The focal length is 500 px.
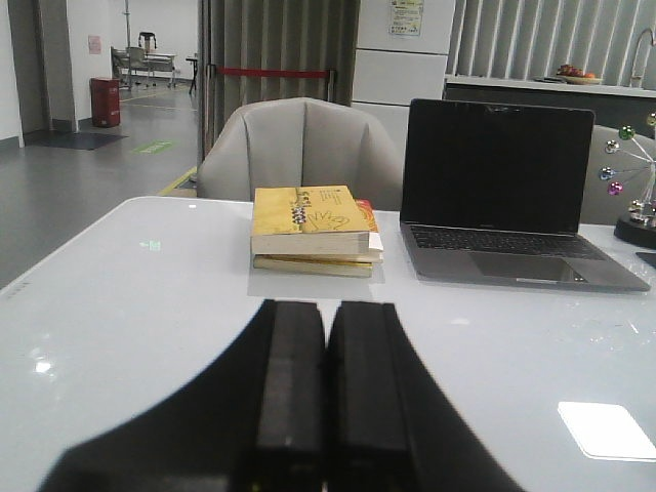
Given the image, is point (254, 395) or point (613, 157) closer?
point (254, 395)

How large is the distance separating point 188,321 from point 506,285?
0.395 metres

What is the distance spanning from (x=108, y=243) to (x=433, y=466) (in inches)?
27.83

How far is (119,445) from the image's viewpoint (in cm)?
6.4

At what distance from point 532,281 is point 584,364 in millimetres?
174

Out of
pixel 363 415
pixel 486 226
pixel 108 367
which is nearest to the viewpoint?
pixel 363 415

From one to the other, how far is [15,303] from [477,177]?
667mm

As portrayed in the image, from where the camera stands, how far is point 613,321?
57.6cm

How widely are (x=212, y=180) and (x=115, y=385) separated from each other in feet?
2.338

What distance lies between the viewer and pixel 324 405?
80 millimetres

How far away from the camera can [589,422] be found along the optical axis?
0.408 m

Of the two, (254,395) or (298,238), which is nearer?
(254,395)

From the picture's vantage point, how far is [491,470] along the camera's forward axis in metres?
0.068

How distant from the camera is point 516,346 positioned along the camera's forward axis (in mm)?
511

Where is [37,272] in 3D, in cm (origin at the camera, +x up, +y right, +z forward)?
(-5.8, -34.8, 60.6)

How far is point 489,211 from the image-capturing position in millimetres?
842

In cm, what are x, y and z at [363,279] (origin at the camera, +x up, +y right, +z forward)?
(-7.1, 4.4, 63.8)

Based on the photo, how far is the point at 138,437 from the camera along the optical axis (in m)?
0.066

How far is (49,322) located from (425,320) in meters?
0.385

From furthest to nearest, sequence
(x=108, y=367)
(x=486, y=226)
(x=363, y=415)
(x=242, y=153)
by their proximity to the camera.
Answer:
(x=242, y=153), (x=486, y=226), (x=108, y=367), (x=363, y=415)

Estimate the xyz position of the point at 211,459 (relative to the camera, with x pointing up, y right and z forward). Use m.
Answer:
(-0.029, -0.015, 0.063)

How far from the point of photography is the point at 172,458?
6.2 centimetres
